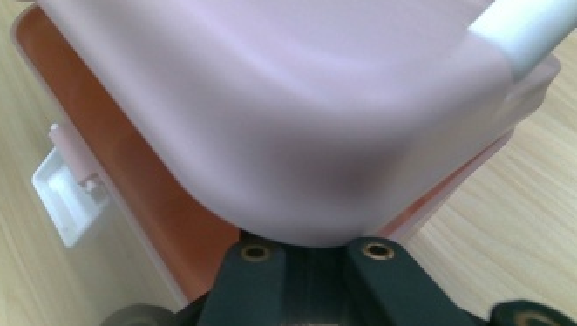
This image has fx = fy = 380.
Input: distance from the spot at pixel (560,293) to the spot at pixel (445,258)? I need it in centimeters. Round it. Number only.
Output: 7
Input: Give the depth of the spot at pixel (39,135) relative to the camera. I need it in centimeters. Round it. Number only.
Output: 31
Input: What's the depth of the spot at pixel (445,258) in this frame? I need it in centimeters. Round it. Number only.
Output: 26
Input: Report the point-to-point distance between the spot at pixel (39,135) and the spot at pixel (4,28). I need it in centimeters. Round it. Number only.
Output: 17
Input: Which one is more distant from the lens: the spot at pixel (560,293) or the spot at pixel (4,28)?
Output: spot at pixel (4,28)
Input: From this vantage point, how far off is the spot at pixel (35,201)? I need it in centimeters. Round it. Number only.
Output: 27
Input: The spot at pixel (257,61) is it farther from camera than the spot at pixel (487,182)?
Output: No
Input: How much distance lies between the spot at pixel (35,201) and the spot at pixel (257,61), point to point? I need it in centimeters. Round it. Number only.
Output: 28
